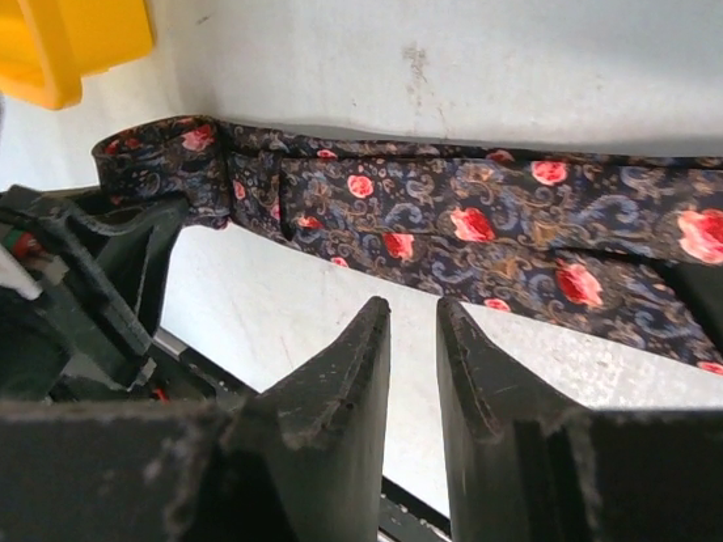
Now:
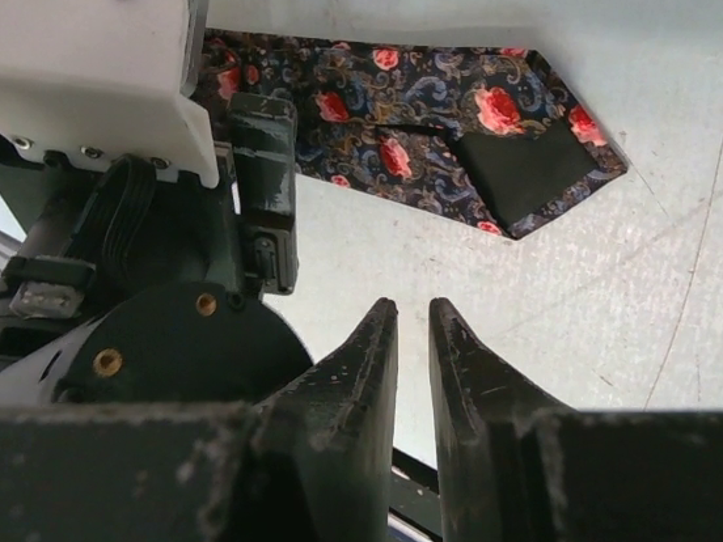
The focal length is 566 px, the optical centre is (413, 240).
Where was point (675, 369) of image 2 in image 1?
out of view
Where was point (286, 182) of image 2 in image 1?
hidden
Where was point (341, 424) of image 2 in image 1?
on the gripper
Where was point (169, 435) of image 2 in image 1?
on the gripper
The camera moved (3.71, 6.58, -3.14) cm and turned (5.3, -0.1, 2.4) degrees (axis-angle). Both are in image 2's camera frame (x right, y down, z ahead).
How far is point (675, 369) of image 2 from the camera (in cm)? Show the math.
Same point in image 1: out of view, so can't triangulate
Depth by eye ≈ 23.0 cm
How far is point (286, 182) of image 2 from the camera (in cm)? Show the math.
Same point in image 1: hidden, so can't triangulate
Depth by eye ≈ 20.4 cm
